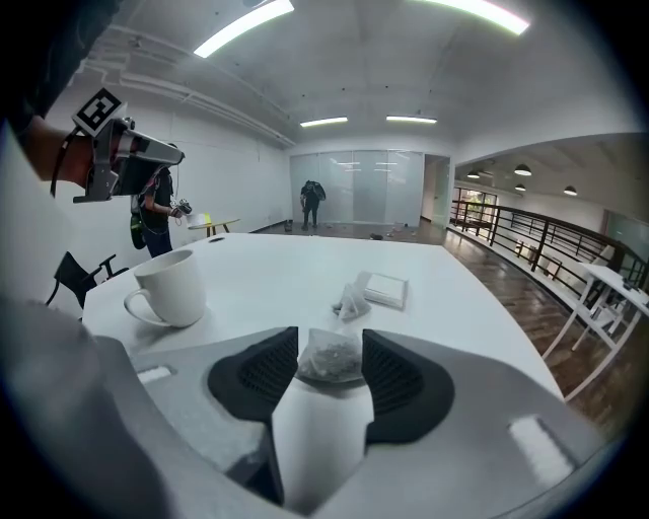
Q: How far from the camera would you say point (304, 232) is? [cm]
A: around 366.9cm
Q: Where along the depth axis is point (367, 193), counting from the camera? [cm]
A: around 435.4cm
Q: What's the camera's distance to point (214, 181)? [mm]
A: around 2378mm
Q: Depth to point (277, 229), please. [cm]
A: around 406.3cm
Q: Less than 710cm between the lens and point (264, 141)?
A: yes
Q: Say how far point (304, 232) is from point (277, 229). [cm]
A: around 93.8cm
